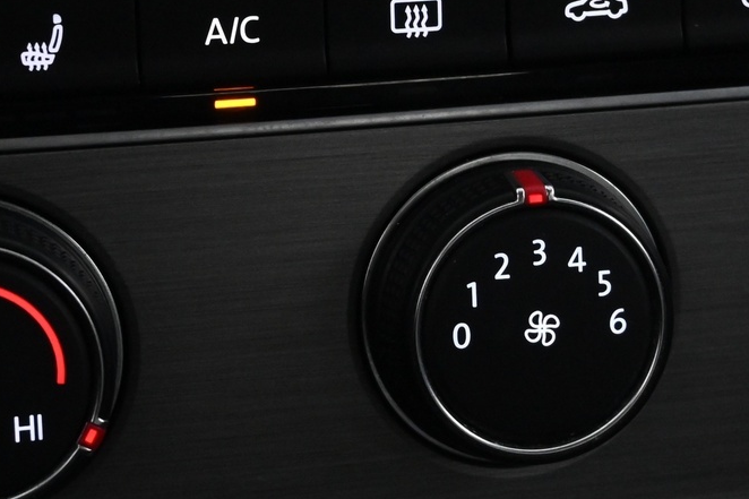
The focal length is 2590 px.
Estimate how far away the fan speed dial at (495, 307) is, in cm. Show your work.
Endpoints: (514, 152), (514, 463)
Real size ≈ 3.9 cm
Size in the image = 463 - 152 = 311 px
Distance = focal length · real size / size in the image = 2590 · 3.9 / 311 = 32.5 cm
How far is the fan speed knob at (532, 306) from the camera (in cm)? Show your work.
Endpoints: (517, 151), (517, 462)
Real size ≈ 3.9 cm
Size in the image = 462 - 151 = 311 px
Distance = focal length · real size / size in the image = 2590 · 3.9 / 311 = 32.5 cm
